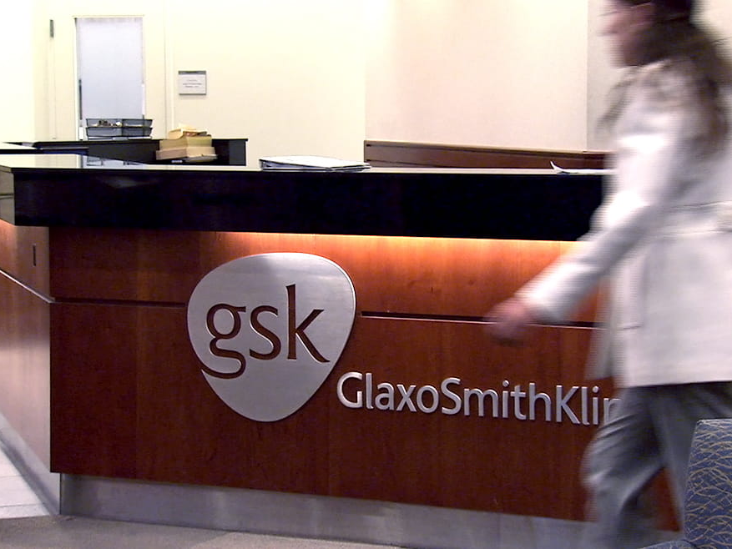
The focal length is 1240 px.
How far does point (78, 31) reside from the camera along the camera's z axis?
11.6 meters

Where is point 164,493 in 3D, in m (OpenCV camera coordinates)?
(-0.63, 0.69, 3.91)

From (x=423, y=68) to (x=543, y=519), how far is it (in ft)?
19.9

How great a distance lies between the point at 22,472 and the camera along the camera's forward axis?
15.1 ft

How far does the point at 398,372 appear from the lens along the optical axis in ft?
11.8

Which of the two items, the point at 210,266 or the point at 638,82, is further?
the point at 210,266

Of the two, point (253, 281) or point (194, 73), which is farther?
point (194, 73)

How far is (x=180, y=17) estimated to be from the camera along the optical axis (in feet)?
37.0

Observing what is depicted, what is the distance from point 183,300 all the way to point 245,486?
0.60m

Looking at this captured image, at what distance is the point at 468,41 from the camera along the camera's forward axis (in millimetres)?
8290

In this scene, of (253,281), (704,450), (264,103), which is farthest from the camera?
(264,103)

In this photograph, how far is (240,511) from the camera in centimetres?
385

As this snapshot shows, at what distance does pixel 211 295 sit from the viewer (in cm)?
374

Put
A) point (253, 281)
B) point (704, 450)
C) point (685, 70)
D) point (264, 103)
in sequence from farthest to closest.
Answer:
point (264, 103), point (253, 281), point (685, 70), point (704, 450)

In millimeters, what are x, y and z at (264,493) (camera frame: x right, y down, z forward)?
(-312, 672, 3821)

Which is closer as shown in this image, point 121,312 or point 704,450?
point 704,450

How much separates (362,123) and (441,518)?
25.5ft

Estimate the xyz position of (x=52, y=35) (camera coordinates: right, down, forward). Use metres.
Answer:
(-2.90, -2.21, 11.57)

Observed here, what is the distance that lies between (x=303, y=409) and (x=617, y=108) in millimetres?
1722

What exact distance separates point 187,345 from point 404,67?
610 centimetres

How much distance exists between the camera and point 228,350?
3.75 meters

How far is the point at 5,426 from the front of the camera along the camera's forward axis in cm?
500

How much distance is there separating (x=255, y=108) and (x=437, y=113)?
2.86 meters
